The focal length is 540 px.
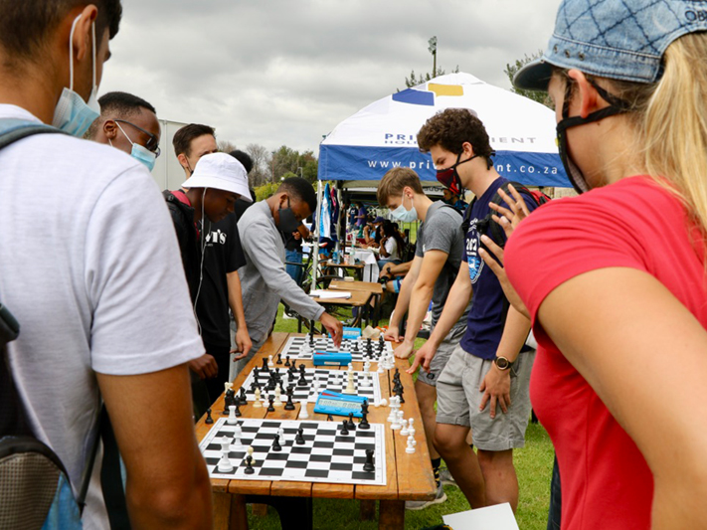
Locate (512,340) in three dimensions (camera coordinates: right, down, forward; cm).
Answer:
(84, 40, 289)

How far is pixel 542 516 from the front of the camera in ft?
13.2

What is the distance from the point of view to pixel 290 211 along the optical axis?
5.16 metres

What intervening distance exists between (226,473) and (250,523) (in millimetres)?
1814

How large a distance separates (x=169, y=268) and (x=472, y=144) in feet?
9.68

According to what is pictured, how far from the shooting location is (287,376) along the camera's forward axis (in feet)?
11.0

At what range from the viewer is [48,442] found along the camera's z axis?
82cm

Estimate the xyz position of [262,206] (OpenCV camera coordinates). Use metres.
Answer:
(-0.80, -0.51, 4.79)

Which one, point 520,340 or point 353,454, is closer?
point 353,454

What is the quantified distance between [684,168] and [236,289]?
3.93 metres

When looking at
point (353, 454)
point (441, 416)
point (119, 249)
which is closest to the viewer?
point (119, 249)

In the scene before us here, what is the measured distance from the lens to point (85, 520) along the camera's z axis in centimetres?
91

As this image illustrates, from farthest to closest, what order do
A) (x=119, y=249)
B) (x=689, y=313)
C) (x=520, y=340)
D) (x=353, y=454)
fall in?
1. (x=520, y=340)
2. (x=353, y=454)
3. (x=119, y=249)
4. (x=689, y=313)

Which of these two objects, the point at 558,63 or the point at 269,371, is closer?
the point at 558,63

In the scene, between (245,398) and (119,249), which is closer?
(119,249)

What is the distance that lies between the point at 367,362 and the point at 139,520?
116 inches

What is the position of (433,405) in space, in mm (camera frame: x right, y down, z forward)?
(644, 1136, 4410)

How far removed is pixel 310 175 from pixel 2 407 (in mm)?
46697

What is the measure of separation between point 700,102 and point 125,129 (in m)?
3.00

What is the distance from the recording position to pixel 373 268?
11.7 metres

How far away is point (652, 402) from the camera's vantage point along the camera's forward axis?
1.89 feet

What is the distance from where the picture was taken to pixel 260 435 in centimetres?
258

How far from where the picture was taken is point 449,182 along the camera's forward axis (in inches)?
145
